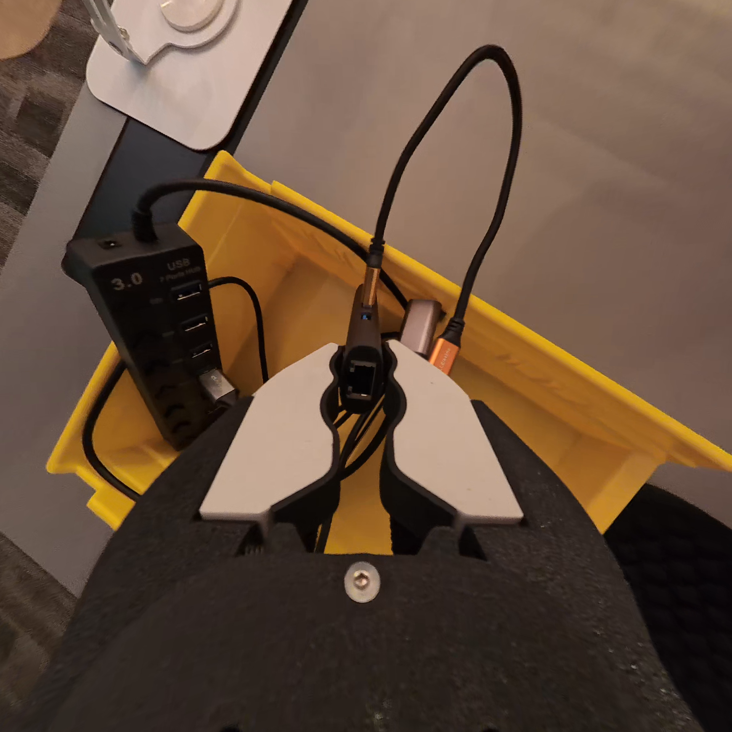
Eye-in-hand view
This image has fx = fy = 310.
Tell me the distance between the camera and the orange plug at <441, 356>. No need to be exact. Say it as you would aloud. Answer: Thirteen centimetres
Tell me the distance between the camera and the tall black multi-port USB hub at <150, 341>. No need to be exact. Say it as you would aloud. Answer: Sixteen centimetres
Tell me the distance between the camera and the yellow bin at <515, 356>. No need to be exact. Say it as you would aloud. Answer: Seventeen centimetres
Tell me the distance between the camera and the spot at pixel <327, 501>. No need to be exact. Say it as you would aloud. Answer: Seven centimetres
Tell me the distance between the camera and the silver plug at <215, 386>. No need to be exact. Say it as you would aloud. Answer: Twenty centimetres
